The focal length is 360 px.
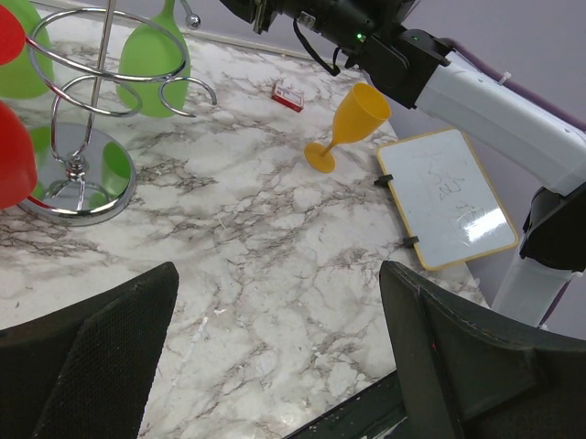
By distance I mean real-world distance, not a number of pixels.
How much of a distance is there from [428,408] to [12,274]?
0.440 m

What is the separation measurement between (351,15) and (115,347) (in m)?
0.379

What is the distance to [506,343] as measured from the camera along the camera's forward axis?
64 mm

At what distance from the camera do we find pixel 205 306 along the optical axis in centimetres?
47.1

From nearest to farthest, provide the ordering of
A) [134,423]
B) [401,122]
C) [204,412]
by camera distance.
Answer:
[134,423] → [204,412] → [401,122]

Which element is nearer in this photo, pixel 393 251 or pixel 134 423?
pixel 134 423

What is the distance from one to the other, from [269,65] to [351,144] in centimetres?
25.2

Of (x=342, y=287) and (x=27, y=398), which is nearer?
(x=27, y=398)

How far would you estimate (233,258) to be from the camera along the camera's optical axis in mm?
526

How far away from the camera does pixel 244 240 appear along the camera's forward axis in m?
0.550

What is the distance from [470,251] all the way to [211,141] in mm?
543

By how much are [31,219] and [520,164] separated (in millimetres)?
540

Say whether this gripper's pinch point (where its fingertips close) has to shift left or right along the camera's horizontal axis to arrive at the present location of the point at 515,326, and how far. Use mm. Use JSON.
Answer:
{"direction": "right", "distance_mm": 57}

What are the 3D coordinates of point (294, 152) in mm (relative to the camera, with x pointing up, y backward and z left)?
(141, -702, 4)

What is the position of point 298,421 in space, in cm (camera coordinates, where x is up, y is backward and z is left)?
(-25.7, -46.6, -0.2)

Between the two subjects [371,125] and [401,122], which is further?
[401,122]

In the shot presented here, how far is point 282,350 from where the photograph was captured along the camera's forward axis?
19.66 inches

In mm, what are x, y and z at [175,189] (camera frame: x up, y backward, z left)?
(51, -527, 178)

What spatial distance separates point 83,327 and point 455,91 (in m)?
0.374

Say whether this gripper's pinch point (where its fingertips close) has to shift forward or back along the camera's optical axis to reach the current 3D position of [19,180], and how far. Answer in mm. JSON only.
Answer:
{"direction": "forward", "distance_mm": 175}

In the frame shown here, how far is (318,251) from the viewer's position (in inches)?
24.33

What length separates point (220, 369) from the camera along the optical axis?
445 millimetres

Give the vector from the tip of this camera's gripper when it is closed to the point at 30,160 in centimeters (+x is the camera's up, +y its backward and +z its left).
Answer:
(7.7, -17.9, 23.8)

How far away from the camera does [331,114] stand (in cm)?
82.9

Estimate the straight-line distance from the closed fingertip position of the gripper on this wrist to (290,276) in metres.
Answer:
0.419

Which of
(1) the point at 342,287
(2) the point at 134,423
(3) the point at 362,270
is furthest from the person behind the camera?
(3) the point at 362,270

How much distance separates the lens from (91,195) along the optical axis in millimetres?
441
